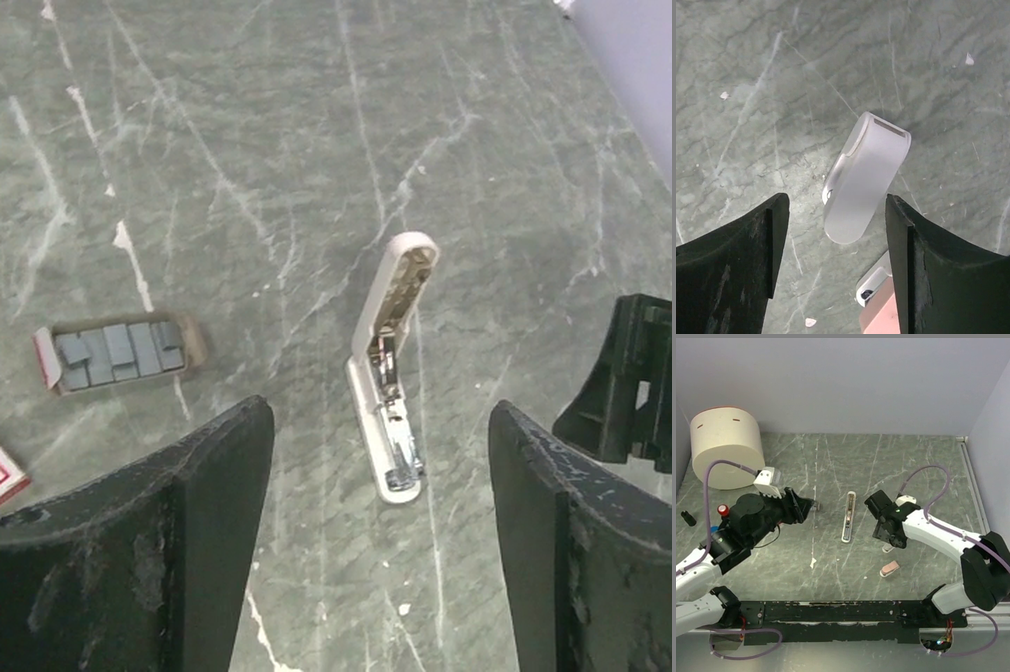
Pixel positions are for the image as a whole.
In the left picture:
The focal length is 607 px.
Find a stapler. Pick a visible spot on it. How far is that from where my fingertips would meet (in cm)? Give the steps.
Where the fingertips would meet: at (378, 411), depth ≈ 14.9 cm
Stapler: at (389, 367), depth ≈ 39.7 cm
Ahead = object depth - fingertip depth = 39.7 - 14.9 = 24.8 cm
Right of the fingertips ≈ -0.3 cm
Down from the fingertips ≈ 0.1 cm
Total distance = sqrt(ahead^2 + right^2 + down^2) = sqrt(24.8^2 + (-0.3)^2 + 0.1^2) = 24.8 cm
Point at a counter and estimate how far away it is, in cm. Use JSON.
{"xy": [231, 139], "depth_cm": 46.5}
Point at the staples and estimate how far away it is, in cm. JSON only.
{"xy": [110, 350], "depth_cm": 35.7}
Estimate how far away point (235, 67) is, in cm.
49.7
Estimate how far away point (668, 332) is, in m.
0.343
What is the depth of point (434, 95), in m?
0.594
